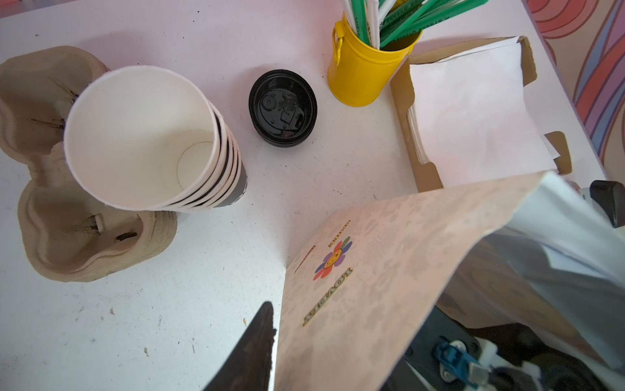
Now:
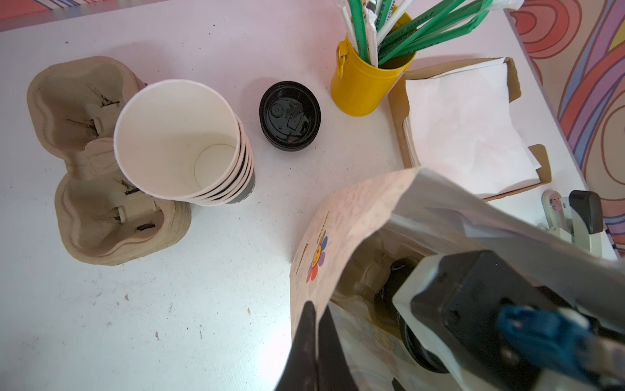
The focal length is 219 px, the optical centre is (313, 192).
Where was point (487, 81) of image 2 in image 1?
[499, 64]
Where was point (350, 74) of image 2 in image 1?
[348, 59]
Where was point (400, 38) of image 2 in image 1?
[404, 16]
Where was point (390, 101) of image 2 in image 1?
[392, 88]
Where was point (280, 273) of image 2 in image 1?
[278, 279]
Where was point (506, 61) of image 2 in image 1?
[520, 40]
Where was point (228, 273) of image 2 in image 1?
[221, 282]
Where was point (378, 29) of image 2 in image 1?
[379, 5]
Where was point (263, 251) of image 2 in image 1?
[258, 256]
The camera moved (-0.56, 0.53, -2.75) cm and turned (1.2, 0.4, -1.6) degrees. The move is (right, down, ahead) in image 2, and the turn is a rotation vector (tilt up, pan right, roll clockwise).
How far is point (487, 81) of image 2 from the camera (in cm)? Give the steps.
Match in image 1: (499, 64)
Lens distortion: small, but non-square pixels can throw off triangulation
Estimated depth ≈ 37.3 cm
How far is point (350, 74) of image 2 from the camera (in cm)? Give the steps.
Match in image 1: (348, 59)
Lens distortion: small, but non-square pixels can throw off triangulation
Estimated depth ≈ 30.1 cm
